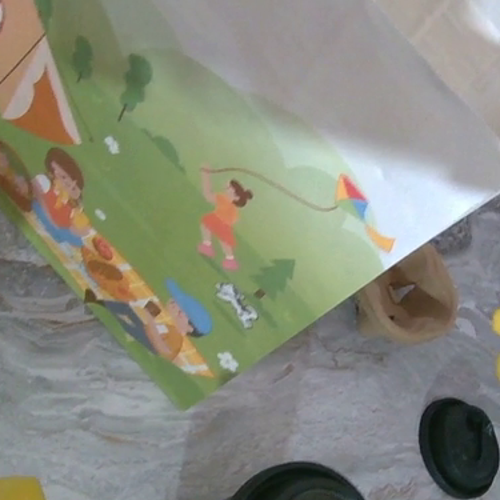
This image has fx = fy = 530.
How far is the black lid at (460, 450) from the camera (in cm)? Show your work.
Physical size ≈ 8.7 cm
Edges: (447, 398), (472, 498)
Size in pixels = √((472 - 447)² + (498 - 398)²) = 103 px
Depth = focal length · physical size / size in pixels = 530 · 8.7 / 103 = 44.8 cm
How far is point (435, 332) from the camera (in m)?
0.434
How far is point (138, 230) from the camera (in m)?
0.264
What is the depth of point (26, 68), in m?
0.244
